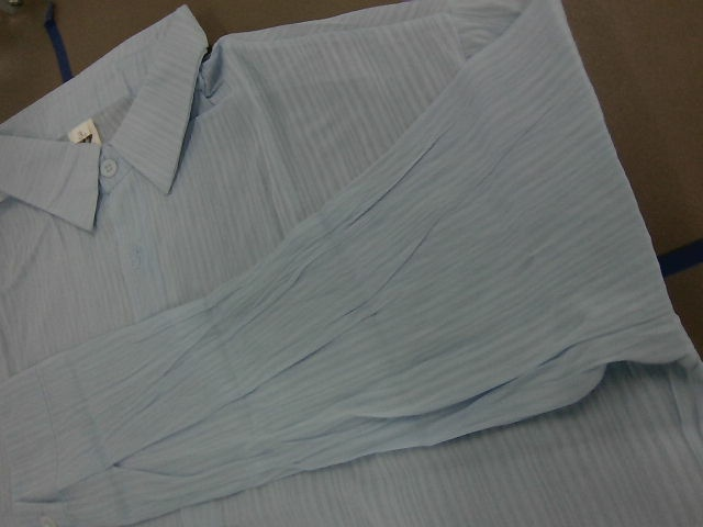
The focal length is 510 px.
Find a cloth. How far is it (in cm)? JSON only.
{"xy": [345, 350], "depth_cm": 27.9}
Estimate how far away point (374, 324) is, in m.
0.28
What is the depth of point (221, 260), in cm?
31.8
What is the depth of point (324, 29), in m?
0.31
